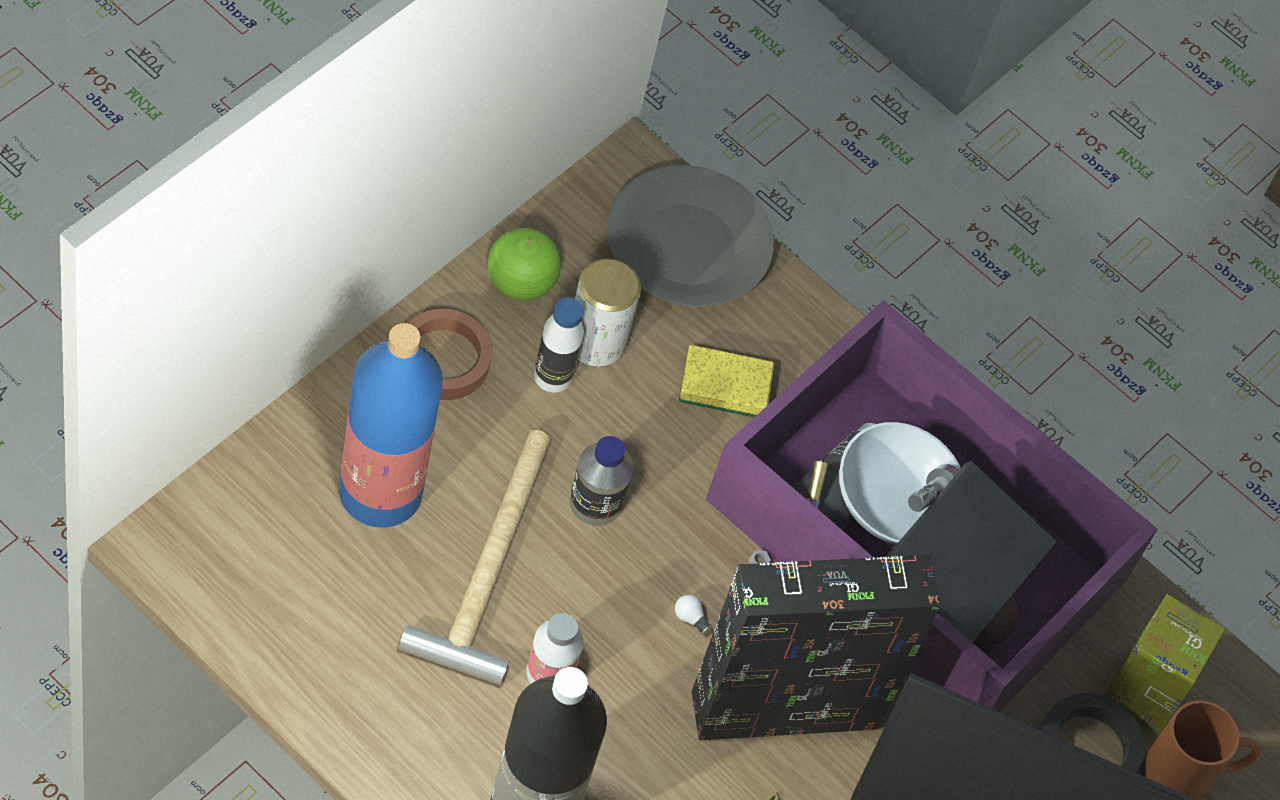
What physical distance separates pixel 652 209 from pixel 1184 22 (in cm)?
159.2

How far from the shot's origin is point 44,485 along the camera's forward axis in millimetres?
4163

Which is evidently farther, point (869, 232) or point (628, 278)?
point (869, 232)

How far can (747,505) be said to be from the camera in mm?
3301

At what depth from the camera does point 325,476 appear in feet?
10.846

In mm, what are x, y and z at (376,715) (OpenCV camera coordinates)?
(-265, 318, 3177)

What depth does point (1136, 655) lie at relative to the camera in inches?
126.23

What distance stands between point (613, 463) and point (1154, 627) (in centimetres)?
57.5

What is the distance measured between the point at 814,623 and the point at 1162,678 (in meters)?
0.426

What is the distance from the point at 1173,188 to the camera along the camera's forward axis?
15.353 ft

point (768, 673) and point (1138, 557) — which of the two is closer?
point (768, 673)

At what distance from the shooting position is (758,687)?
3.118 m

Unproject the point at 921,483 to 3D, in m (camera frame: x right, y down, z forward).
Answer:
(0.297, 0.088, 3.333)

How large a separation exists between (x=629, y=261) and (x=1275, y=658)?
1.304 m

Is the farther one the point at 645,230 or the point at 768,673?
the point at 645,230

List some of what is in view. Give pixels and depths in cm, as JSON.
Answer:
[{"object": "bottle", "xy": [555, 647], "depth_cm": 314.5}]

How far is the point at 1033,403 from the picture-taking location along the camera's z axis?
4.452 m

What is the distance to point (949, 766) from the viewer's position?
311.4 centimetres
